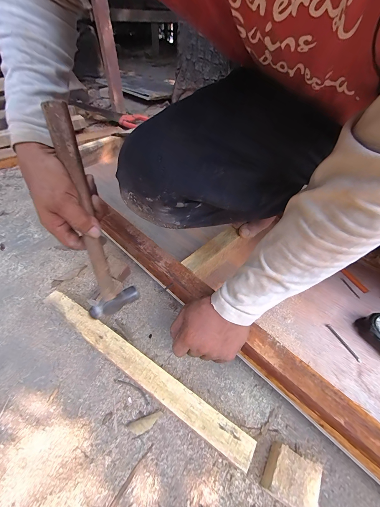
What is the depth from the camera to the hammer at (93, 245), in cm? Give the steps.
Edges: (65, 102), (115, 313)
Physical size across the view ≈ 30.0 cm
Size in the image = √((115 − 65)² + (313 − 102)²) = 217 px
Focal length ≈ 230 px
Depth = focal length × physical size / size in the image = 230 × 30.0 / 217 = 31.8 cm
